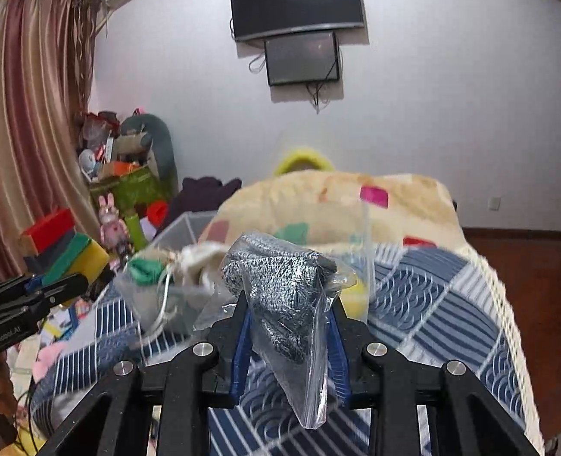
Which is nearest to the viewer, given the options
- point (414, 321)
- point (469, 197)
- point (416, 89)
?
point (414, 321)

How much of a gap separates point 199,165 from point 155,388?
1.815 m

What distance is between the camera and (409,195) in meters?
0.717

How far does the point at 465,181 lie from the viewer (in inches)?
52.39

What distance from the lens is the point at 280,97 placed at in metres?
1.409

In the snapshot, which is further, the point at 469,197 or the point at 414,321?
the point at 469,197

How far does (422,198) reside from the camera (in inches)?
27.74

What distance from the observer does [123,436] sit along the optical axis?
40 mm

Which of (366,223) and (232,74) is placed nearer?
(366,223)

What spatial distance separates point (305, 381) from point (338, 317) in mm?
38

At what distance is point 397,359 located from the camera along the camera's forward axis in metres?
0.066

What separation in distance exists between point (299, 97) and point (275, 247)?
1.467m

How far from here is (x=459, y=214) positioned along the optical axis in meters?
1.438

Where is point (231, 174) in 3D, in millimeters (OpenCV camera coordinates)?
(-324, -353, 1713)

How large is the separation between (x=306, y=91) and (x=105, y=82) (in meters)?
1.622

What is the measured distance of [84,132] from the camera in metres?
1.534

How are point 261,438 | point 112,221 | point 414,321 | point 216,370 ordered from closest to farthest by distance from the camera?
point 216,370 < point 261,438 < point 414,321 < point 112,221

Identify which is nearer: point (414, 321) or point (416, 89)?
point (414, 321)

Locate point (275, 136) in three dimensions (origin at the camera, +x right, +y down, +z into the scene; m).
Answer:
(-0.031, -0.543, 1.527)

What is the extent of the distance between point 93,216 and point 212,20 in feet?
4.896

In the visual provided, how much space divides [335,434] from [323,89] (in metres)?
1.509

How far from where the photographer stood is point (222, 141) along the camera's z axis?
5.307ft

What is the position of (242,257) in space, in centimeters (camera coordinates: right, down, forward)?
(-1.9, 1.4, 12.8)
